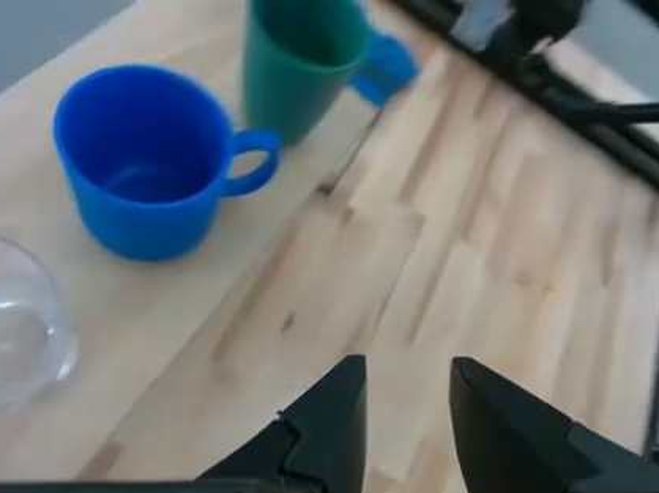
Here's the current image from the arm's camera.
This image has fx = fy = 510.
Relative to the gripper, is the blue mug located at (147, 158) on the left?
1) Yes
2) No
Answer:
1)
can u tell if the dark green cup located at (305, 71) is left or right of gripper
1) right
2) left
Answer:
2)
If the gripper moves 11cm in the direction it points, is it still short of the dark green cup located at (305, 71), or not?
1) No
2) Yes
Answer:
2)
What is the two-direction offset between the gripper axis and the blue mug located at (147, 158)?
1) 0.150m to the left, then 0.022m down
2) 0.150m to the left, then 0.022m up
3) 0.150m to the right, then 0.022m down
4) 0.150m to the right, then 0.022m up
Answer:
2)
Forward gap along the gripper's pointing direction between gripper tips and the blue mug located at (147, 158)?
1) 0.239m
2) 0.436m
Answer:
1)
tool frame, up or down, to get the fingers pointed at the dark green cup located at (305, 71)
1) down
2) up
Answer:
2)
